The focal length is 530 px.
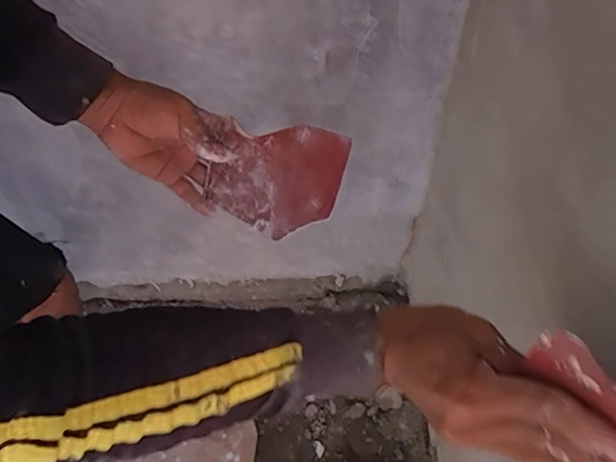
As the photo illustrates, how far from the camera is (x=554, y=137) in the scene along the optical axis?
390 mm

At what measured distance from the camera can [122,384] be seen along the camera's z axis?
1.041 ft

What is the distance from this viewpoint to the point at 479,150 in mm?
577

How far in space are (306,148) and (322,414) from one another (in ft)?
2.235

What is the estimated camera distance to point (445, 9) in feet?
2.009

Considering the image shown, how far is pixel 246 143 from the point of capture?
516 mm

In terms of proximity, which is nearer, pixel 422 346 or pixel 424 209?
pixel 422 346

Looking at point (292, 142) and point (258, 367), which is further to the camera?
point (292, 142)

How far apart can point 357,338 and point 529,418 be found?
0.116 meters

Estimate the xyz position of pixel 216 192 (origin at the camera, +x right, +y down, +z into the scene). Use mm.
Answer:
(-94, -39, 540)

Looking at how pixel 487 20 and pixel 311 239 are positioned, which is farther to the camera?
pixel 311 239

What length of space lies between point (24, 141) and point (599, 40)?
76.0cm

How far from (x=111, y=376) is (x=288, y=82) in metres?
0.490

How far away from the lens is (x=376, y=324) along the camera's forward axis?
372mm

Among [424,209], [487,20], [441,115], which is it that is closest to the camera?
[487,20]

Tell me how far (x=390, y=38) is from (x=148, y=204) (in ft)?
1.613

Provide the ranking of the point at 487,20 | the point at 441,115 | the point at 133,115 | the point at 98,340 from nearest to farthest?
the point at 98,340 < the point at 133,115 < the point at 487,20 < the point at 441,115

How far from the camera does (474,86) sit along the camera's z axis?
58.4cm

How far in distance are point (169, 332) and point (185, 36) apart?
0.429 m

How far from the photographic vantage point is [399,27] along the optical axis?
63.7cm

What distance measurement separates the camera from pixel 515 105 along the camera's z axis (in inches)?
18.22

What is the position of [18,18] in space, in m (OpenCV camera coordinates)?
(-0.239, -0.176, 0.436)

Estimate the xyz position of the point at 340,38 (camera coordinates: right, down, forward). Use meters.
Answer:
(0.040, -0.233, 0.641)
